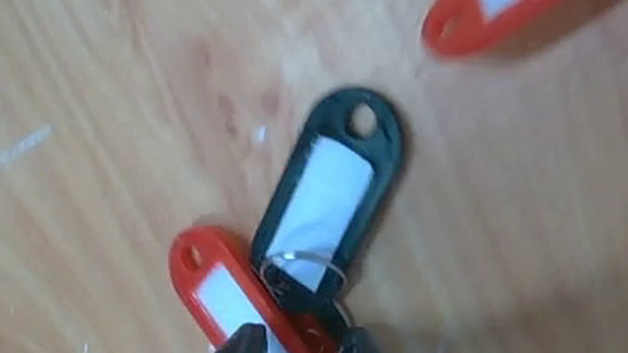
direction to move the black tag at column 327, row 187 to reach the red tag at column 222, row 304, left or right: left
The way the black tag at column 327, row 187 must go, vertically in the frame, to land at the red tag at column 222, row 304 is down.
